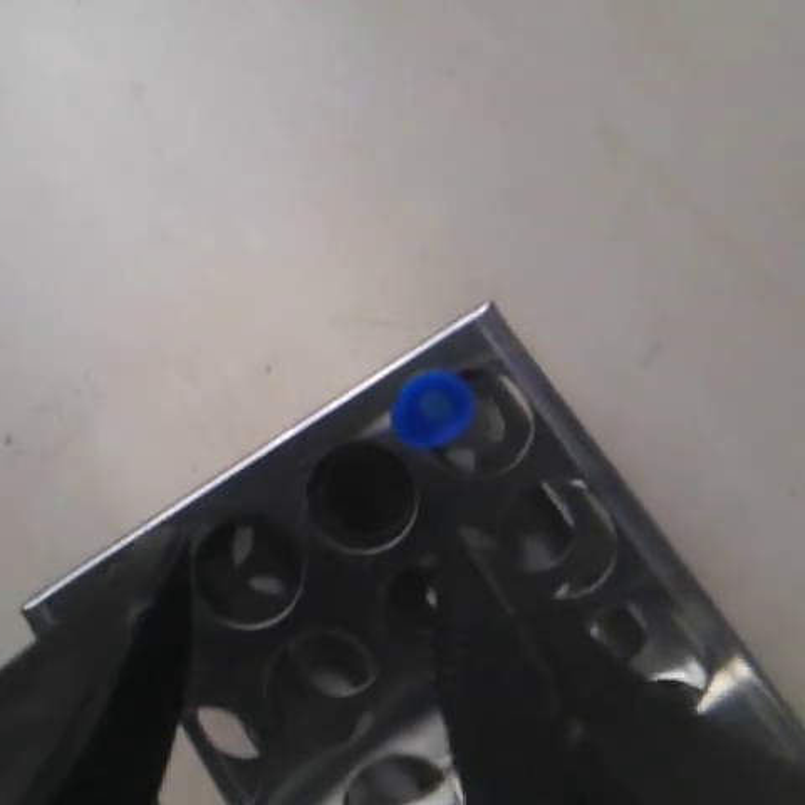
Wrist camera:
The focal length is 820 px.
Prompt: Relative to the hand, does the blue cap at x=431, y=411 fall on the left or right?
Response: right

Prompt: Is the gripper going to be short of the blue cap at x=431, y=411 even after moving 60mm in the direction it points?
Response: no

